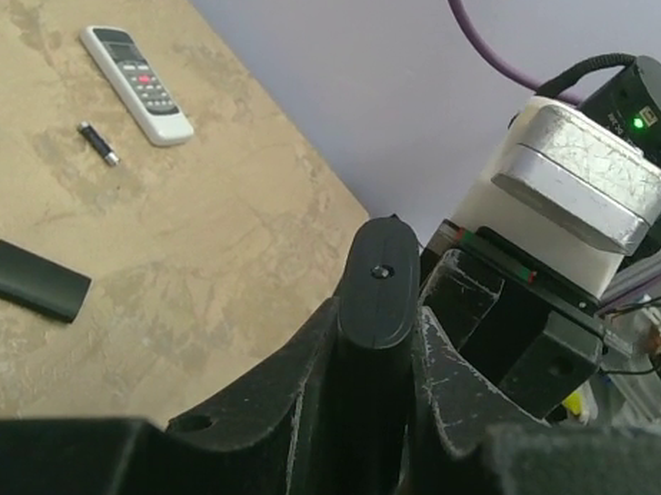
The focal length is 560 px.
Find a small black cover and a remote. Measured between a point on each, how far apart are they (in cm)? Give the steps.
Small black cover: at (19, 276), depth: about 35.8 cm
Remote: at (110, 47), depth: about 53.5 cm
Gap in the image plane: about 20.7 cm
Depth gap = 53.5 - 35.8 = 17.7 cm
Total distance = sqrt(gap in the image plane^2 + depth gap^2) = sqrt(20.7^2 + 17.7^2) = 27.2 cm
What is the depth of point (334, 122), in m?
0.826
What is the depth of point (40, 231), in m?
0.392
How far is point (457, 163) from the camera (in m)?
0.822
